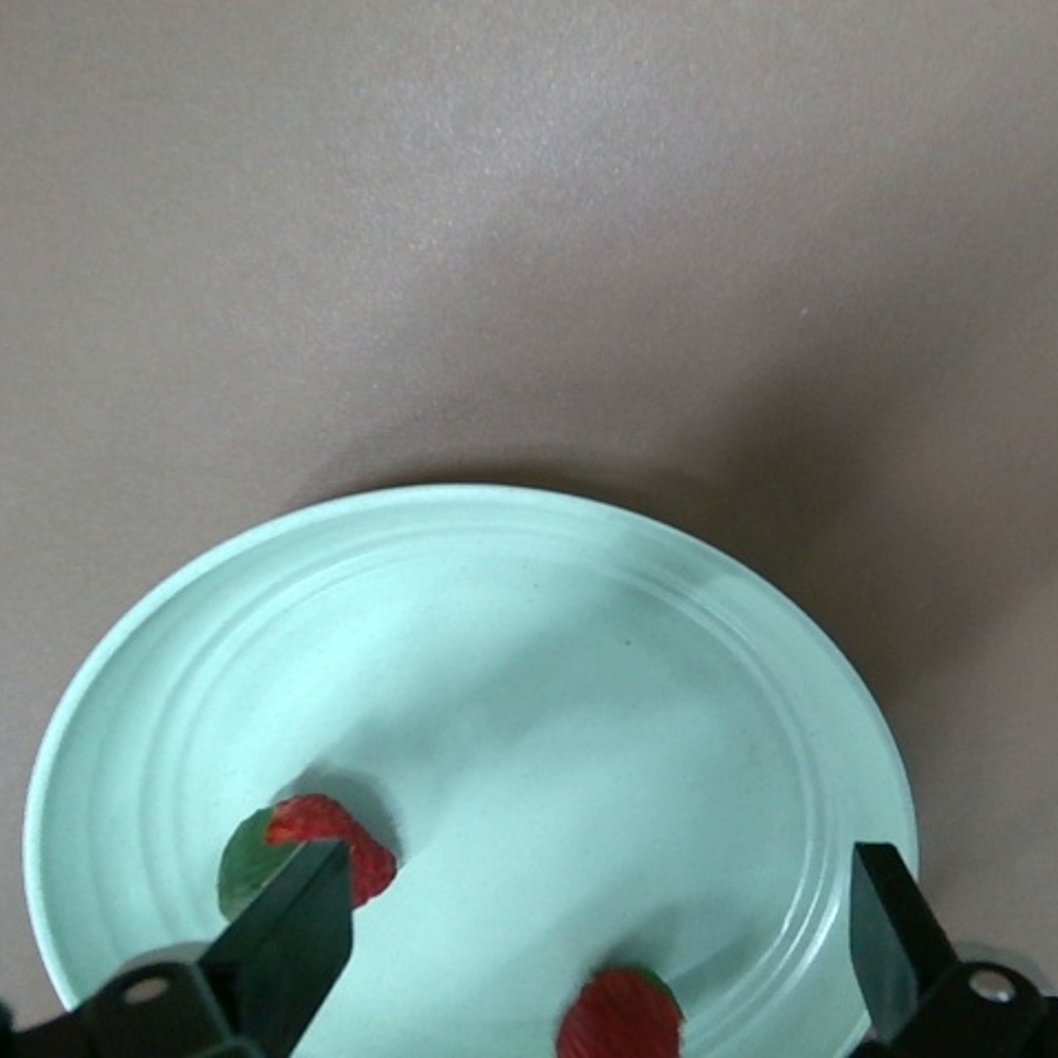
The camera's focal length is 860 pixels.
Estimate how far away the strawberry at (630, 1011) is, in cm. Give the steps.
True size ~ 2.9 cm
Edge pixels: (567, 1011), (679, 1011)
Apparent size = 679 - 567 = 112 px
Distance = focal length * true size / apparent size = 860 * 2.9 / 112 = 22.3 cm
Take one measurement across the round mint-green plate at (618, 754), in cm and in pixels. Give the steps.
True size ~ 18.5 cm
Edge pixels: (36, 771), (902, 771)
Apparent size = 902 - 36 = 866 px
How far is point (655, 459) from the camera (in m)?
0.193
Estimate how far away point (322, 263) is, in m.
0.177
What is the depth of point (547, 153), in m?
0.174
